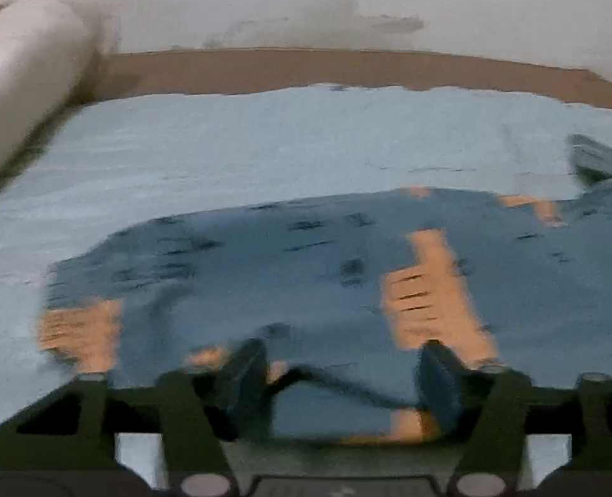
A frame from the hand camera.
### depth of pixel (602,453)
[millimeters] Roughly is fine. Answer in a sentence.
From the viewpoint of this photo, pixel (602,453) is 59 mm away.

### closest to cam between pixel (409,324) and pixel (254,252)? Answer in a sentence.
Of pixel (254,252) and pixel (409,324), the one nearer the lens is pixel (409,324).

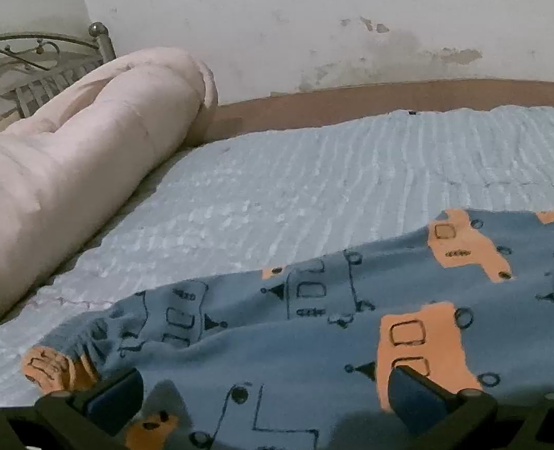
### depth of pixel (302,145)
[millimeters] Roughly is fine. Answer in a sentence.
From the viewpoint of this photo, pixel (302,145) is 537 mm away.

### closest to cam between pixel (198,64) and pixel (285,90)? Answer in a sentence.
Of pixel (285,90) and pixel (198,64), the one nearer the lens is pixel (198,64).

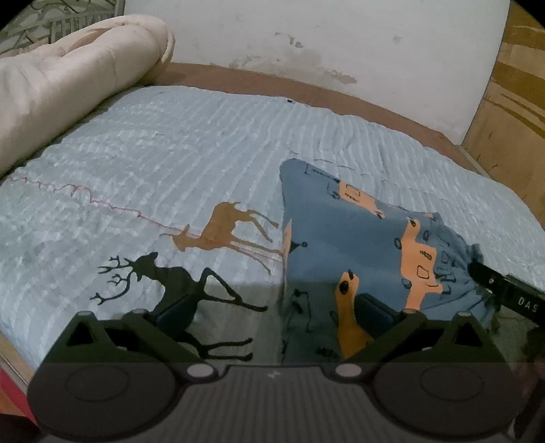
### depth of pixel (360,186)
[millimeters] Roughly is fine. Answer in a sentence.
From the viewpoint of this photo, pixel (360,186) is 312 mm away.

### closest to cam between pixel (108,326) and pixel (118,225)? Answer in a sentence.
Of pixel (118,225) and pixel (108,326), the one nearer the lens is pixel (108,326).

